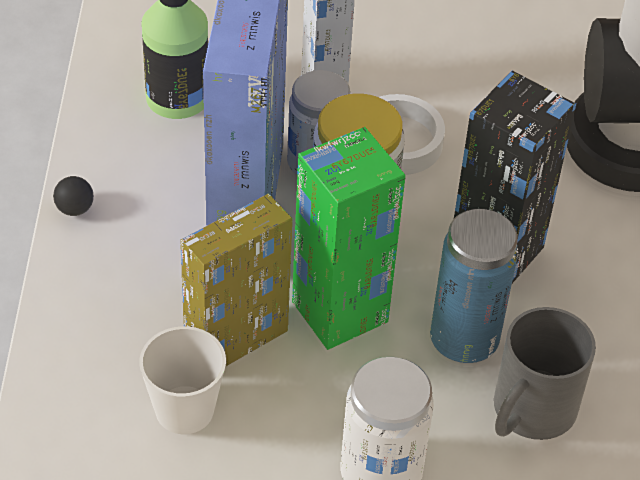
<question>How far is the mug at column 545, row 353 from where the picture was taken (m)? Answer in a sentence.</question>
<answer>The camera is 1.51 m from the mug at column 545, row 353.</answer>
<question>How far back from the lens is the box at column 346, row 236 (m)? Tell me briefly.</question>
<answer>1.42 m.</answer>
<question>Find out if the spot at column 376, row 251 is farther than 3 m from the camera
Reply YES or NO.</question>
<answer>NO</answer>
